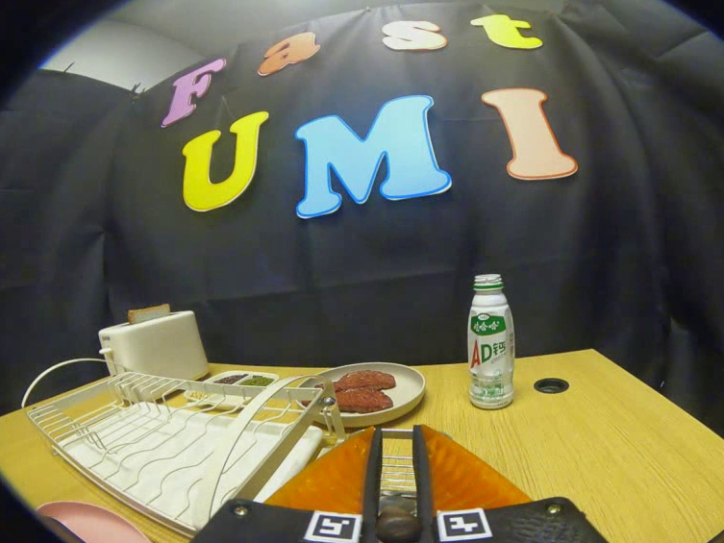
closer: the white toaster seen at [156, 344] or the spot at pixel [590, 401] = spot at pixel [590, 401]
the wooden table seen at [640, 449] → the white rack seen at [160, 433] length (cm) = 58.2
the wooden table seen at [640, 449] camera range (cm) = 15.7
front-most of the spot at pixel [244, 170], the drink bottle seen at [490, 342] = drink bottle seen at [490, 342]
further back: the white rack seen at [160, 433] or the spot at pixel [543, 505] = white rack seen at [160, 433]
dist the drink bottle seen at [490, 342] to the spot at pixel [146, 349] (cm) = 58.2
